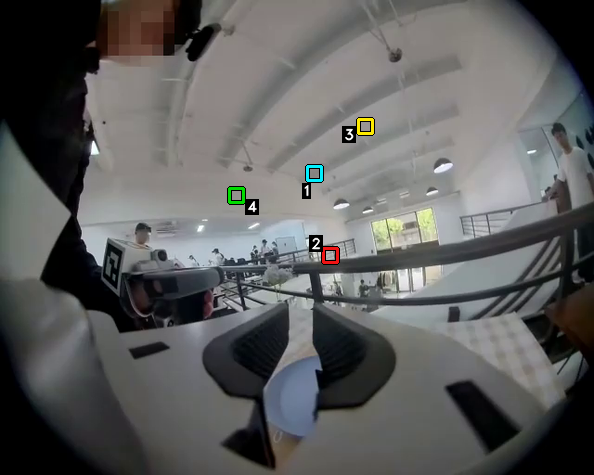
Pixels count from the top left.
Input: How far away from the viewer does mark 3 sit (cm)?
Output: ~284 cm.
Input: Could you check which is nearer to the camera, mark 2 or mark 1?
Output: Mark 1.
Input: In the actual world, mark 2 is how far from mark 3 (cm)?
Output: ~499 cm.
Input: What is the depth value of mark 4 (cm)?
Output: ~363 cm.
